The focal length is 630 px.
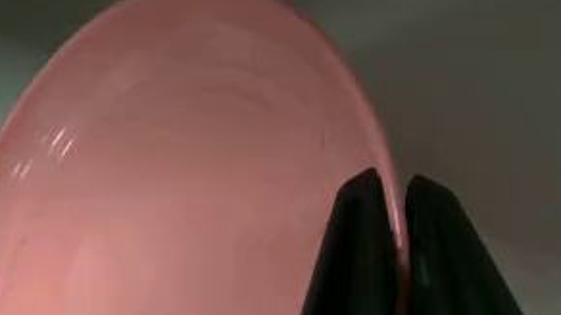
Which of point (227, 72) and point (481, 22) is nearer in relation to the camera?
point (227, 72)

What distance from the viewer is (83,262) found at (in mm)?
191

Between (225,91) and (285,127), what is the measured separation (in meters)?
0.02

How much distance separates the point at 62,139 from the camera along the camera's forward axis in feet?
0.65

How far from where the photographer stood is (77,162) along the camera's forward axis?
0.639 feet

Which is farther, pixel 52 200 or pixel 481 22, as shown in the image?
pixel 481 22

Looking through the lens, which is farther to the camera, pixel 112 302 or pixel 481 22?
pixel 481 22

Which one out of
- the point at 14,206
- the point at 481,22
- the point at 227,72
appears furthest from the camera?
the point at 481,22

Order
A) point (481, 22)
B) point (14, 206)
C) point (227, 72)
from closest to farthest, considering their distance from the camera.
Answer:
1. point (227, 72)
2. point (14, 206)
3. point (481, 22)

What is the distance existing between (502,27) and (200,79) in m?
0.14

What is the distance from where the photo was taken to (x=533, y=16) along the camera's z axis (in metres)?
0.25

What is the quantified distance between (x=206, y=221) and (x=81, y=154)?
5.0 centimetres

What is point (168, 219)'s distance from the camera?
0.18m

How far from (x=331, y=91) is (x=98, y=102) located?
0.08 m

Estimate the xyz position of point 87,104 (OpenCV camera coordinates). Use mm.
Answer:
(-56, -15, 191)

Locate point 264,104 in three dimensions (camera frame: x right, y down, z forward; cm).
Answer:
(-0.4, -1.3, 15.6)

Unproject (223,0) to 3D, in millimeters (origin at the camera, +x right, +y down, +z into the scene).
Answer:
(-13, -37, 156)

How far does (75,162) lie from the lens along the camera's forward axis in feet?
0.64

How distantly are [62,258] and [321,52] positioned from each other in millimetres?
110

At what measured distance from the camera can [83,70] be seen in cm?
18.7

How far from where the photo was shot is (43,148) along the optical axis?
0.20 m

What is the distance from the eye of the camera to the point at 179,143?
0.574 feet
